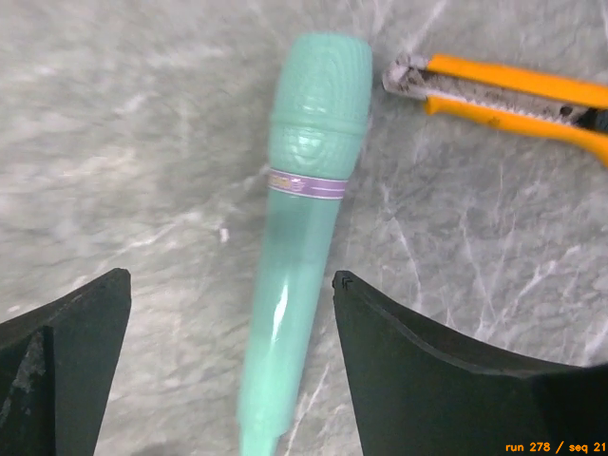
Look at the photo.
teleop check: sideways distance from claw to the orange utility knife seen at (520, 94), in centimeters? It comes to 14.3 cm right.
